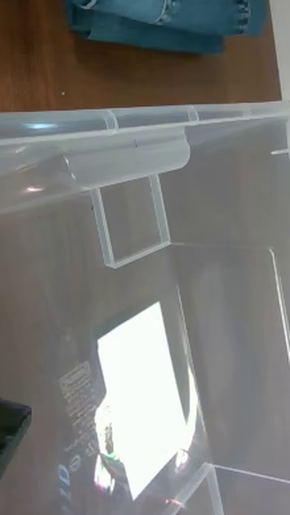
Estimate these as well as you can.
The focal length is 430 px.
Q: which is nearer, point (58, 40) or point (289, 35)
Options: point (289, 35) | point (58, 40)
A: point (58, 40)
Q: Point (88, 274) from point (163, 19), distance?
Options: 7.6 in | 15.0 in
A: 7.6 in
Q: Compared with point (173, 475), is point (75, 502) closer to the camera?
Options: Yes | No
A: Yes
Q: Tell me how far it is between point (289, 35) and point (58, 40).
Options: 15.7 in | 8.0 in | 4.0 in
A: 15.7 in
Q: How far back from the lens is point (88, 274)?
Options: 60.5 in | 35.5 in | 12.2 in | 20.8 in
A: 12.2 in
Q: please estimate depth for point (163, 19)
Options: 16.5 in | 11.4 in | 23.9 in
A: 11.4 in
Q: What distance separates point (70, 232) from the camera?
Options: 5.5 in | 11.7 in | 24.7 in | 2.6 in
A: 11.7 in
